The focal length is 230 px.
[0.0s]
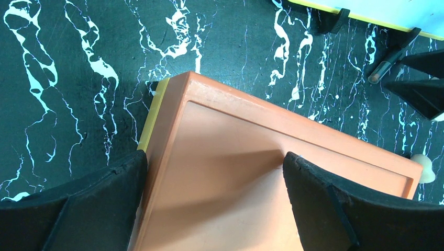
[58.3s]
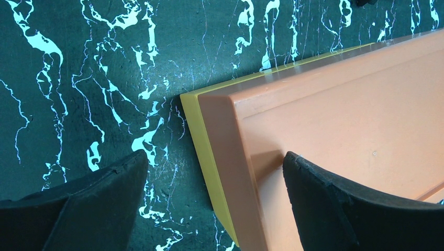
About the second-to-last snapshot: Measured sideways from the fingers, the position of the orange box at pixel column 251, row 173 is 0.024m to the right.
